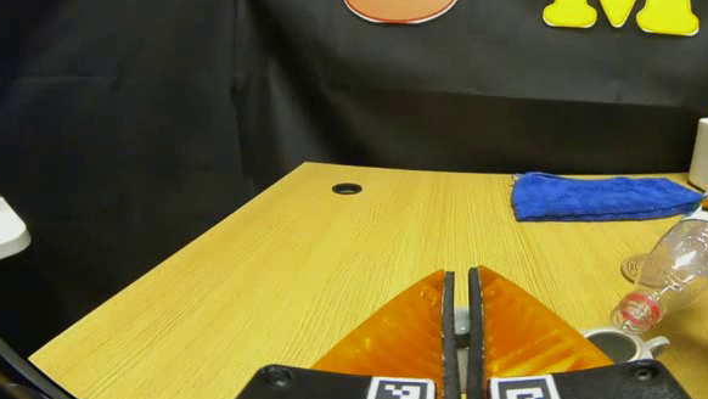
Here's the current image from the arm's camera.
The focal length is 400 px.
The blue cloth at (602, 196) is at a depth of 53 cm.
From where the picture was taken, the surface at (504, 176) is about 72 cm away.
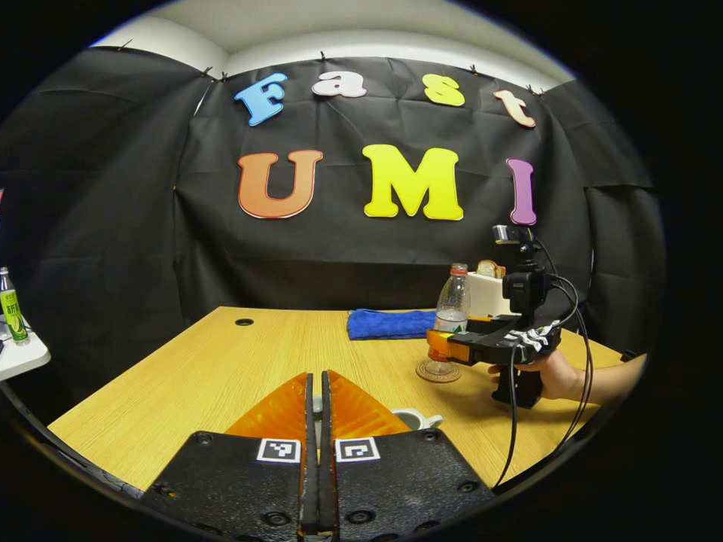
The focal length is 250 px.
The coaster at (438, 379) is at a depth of 37 cm.
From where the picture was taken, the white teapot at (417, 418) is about 20 cm away.
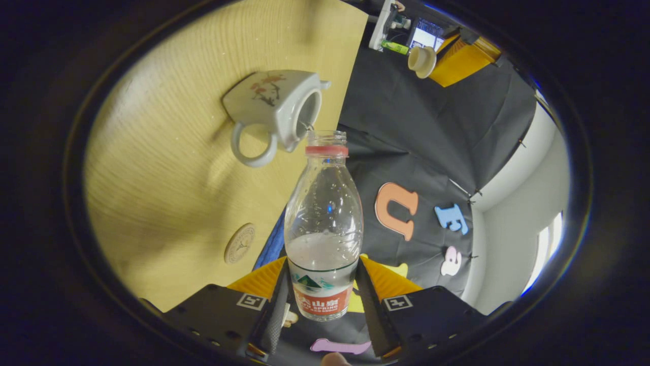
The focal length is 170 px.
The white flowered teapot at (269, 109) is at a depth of 9 cm.
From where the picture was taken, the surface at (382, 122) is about 94 cm away.
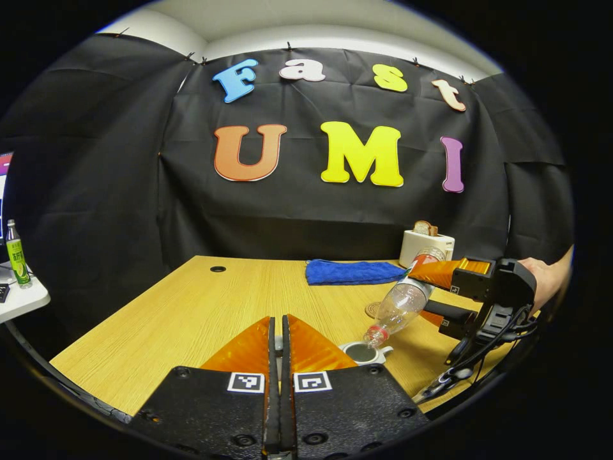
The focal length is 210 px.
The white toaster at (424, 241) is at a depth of 62 cm.
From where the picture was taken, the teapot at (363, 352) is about 21 cm away.
